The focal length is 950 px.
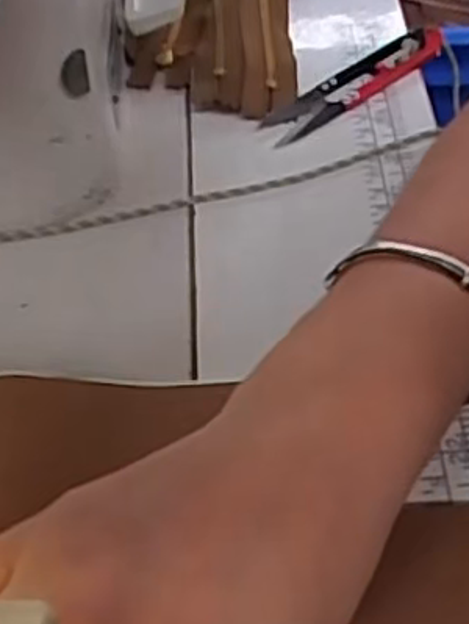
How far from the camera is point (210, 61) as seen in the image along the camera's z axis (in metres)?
0.448

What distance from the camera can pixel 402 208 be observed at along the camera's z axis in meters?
0.305

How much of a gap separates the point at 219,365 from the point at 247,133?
0.435 feet

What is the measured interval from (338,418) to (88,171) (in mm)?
182

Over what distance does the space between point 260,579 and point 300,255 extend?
17.9 centimetres

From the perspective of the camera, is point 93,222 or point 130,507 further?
point 93,222

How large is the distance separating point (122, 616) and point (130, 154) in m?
0.238

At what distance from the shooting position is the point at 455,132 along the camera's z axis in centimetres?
33.4

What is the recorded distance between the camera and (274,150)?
0.421 metres

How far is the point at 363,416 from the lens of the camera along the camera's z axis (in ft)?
0.806

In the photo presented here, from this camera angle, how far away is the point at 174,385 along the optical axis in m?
0.340

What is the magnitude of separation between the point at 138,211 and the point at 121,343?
0.233 ft

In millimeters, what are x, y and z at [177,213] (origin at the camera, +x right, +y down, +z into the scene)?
(-24, -41, 397)

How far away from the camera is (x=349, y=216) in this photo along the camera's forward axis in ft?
1.280

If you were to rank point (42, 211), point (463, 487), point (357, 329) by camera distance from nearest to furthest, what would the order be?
point (357, 329) < point (463, 487) < point (42, 211)

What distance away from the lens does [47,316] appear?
0.364 metres

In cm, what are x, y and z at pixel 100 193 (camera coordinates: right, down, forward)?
(-5.5, -4.9, 39.3)

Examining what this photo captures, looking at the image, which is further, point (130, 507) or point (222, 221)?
point (222, 221)

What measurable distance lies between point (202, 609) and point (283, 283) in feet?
0.568

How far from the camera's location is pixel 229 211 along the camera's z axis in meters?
0.395

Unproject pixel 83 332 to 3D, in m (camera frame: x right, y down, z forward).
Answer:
(-0.056, 0.008, 0.356)

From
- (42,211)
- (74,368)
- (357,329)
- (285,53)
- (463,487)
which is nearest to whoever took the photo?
(357,329)

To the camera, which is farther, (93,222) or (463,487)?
(93,222)
